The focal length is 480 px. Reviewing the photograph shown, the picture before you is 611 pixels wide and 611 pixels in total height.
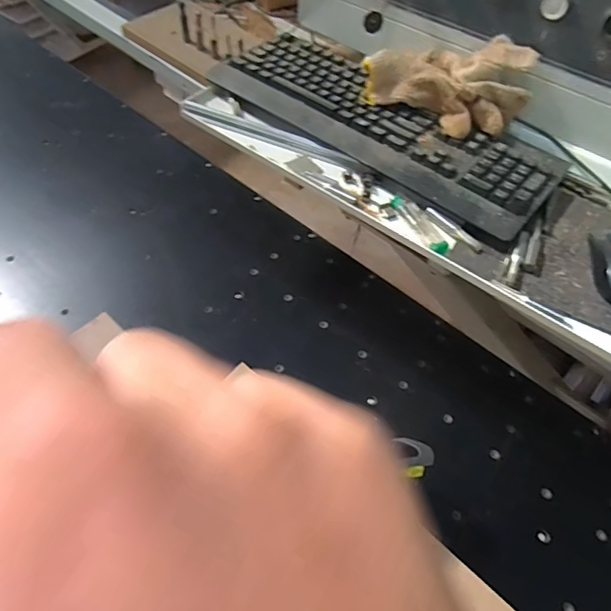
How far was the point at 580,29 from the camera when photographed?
1.644 ft

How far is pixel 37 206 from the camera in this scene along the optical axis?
811 mm

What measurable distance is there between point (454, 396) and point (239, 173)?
6.118ft

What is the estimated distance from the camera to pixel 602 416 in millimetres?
1162

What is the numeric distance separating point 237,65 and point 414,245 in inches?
13.77

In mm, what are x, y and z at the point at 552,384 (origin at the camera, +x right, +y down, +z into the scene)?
(611, 195, 1181)

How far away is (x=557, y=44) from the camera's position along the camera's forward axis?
0.52m

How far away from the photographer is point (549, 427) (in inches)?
24.93

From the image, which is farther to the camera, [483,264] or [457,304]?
[457,304]

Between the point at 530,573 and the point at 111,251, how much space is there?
718 mm

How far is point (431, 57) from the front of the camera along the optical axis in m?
0.60

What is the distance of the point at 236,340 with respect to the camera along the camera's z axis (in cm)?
68.5

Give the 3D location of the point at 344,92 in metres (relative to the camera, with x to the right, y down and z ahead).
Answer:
(0.049, -0.270, 0.606)

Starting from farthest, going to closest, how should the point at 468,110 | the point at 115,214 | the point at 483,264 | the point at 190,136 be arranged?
the point at 190,136
the point at 115,214
the point at 468,110
the point at 483,264

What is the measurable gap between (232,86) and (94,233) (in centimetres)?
33.9

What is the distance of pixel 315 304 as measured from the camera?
722mm

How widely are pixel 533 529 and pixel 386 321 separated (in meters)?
0.32

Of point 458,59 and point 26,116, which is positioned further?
point 26,116

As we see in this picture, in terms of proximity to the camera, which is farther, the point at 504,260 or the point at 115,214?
the point at 115,214

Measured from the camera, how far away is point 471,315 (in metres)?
1.11

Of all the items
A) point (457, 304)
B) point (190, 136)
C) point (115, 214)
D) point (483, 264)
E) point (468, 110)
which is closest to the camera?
point (483, 264)

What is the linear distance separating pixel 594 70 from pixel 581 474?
1.562 ft

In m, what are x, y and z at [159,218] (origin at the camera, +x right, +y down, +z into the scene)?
(-0.245, -0.147, 0.801)
